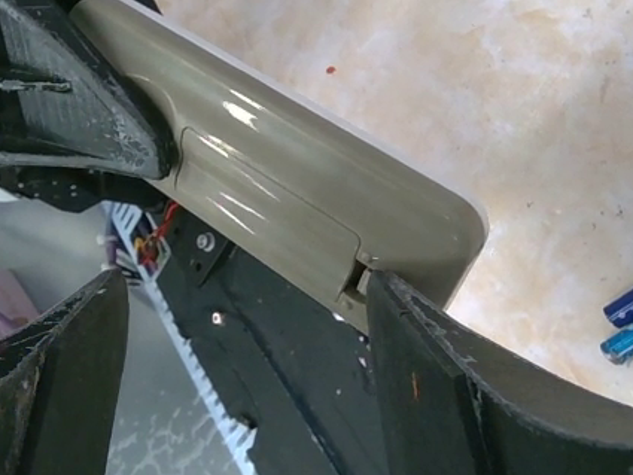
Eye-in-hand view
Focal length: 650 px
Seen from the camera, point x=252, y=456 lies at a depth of 40 centimetres.
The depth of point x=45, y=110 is 18 centimetres.
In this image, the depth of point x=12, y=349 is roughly 9 centimetres.
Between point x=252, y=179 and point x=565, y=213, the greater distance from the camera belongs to point x=565, y=213.
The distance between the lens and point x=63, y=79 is 17 centimetres.
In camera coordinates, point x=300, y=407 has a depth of 39 centimetres.
